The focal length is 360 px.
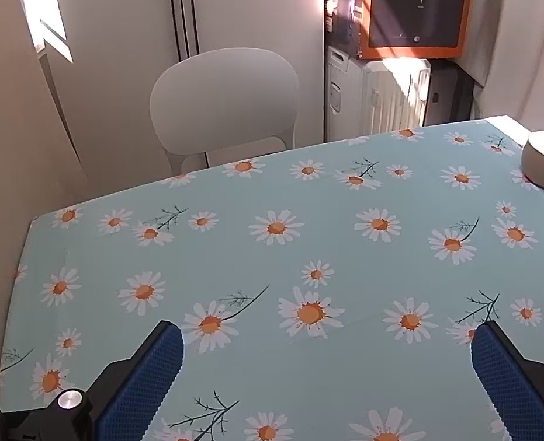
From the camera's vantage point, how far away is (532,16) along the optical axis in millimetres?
751

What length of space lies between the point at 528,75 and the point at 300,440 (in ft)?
3.864

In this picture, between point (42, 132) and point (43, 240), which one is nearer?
point (43, 240)

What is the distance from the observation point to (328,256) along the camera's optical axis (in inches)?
16.51

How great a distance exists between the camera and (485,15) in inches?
38.54

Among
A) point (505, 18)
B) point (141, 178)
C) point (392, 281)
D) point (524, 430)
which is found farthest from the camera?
point (141, 178)

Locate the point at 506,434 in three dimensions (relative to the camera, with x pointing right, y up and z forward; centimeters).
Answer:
(20.5, -19.8, 23.1)

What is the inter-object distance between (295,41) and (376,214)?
978 millimetres

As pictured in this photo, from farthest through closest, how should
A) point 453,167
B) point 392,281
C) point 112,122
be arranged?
1. point 112,122
2. point 453,167
3. point 392,281

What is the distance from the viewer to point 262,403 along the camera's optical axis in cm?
29.6

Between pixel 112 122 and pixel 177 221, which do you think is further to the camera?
pixel 112 122

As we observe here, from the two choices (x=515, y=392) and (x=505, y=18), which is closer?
(x=515, y=392)

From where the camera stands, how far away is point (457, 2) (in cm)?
93.1

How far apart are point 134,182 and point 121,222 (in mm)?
966

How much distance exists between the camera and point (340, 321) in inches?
13.87

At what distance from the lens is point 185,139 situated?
928 mm

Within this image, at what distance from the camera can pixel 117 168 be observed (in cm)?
132.8

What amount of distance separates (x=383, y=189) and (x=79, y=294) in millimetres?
442

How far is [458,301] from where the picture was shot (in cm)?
34.9

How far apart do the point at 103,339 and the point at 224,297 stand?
151 mm

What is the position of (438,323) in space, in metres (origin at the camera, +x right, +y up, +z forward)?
(0.170, -0.108, 0.333)

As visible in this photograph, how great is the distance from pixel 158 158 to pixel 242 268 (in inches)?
42.09

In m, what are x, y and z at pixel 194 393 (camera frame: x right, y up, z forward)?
(-0.078, -0.162, 0.308)
